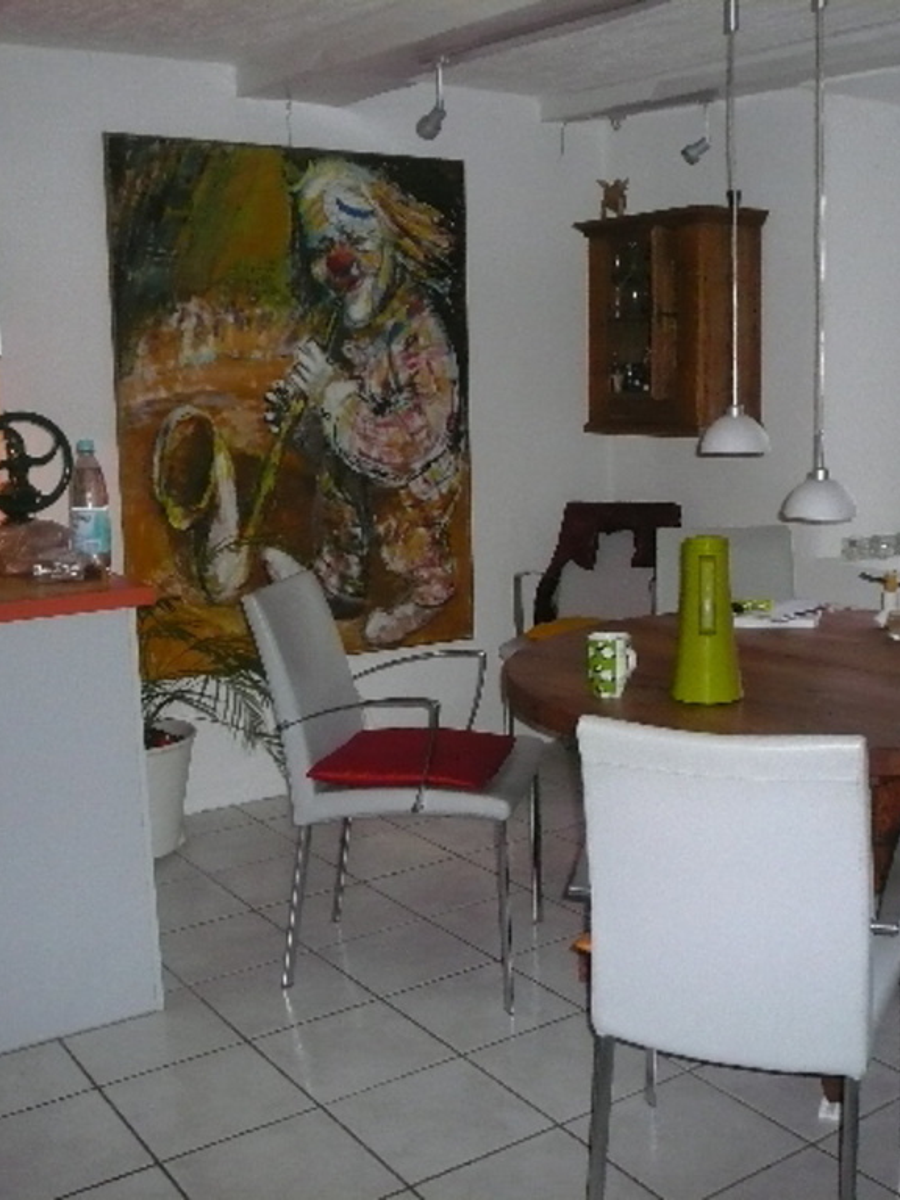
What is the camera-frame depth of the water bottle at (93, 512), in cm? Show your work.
Edges: (90, 440), (100, 568)
Actual size parallel to the image plane ~ 27.6 cm
Size in pixels = sqrt((100 - 90)**2 + (568 - 440)**2) = 128 px
Focal length ~ 1290 px
Depth = focal length * actual size / size in pixels = 1290 * 27.6 / 128 = 278.2 cm
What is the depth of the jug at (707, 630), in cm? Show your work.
Edges: (707, 534), (707, 706)
Actual size parallel to the image plane ~ 29.8 cm
Size in pixels = 706 - 534 = 172 px
Depth = focal length * actual size / size in pixels = 1290 * 29.8 / 172 = 223.5 cm
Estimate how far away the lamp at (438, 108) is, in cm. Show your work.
Edges: (444, 62), (420, 139)
Actual size parallel to the image plane ~ 21.8 cm
Size in pixels = sqrt((444 - 420)**2 + (139 - 62)**2) = 81 px
Depth = focal length * actual size / size in pixels = 1290 * 21.8 / 81 = 347.2 cm
